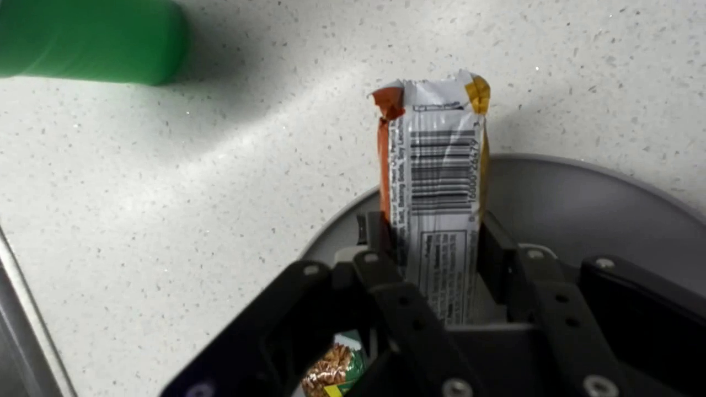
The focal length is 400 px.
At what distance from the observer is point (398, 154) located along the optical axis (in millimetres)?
152

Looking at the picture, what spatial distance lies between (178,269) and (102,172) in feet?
0.28

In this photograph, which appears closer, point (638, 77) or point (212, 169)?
point (638, 77)

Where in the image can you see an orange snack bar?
(440, 160)

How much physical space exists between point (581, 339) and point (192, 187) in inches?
9.08

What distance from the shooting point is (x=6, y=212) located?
0.29m

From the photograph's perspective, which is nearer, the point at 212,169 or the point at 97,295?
the point at 212,169

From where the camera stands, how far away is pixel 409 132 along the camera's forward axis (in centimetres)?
14.9

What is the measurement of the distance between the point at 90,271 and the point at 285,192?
15.6cm

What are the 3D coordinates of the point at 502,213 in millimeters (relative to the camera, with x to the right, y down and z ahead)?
(76, 8, 210)

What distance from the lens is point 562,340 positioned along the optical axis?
8.3cm

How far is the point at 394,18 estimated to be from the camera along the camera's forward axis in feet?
0.71

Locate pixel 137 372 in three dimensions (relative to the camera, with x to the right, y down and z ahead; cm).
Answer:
(-15.0, 11.9, 27.7)

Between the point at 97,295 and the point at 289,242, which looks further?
the point at 97,295

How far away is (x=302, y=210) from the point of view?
23.9 centimetres

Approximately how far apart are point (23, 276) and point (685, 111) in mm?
421

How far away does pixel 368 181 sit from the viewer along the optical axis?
0.23m

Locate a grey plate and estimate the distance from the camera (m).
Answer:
(579, 193), 0.200 m

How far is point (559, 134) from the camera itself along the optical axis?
0.20m
